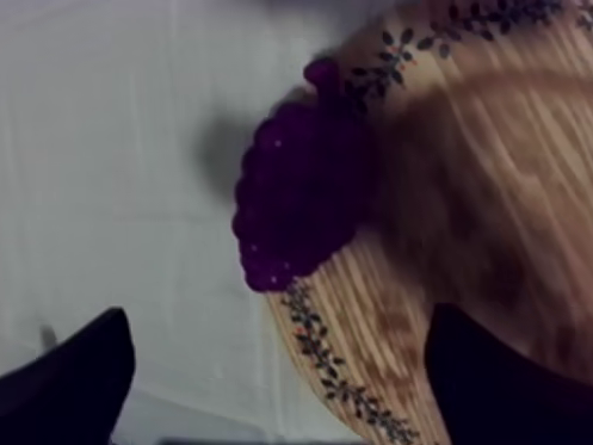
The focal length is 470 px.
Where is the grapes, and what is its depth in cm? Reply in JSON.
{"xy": [301, 205], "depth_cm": 21.1}
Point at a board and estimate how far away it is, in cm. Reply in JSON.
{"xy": [527, 175], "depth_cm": 21.6}
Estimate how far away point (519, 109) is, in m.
0.206
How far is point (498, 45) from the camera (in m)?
0.198
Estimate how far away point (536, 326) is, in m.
0.239
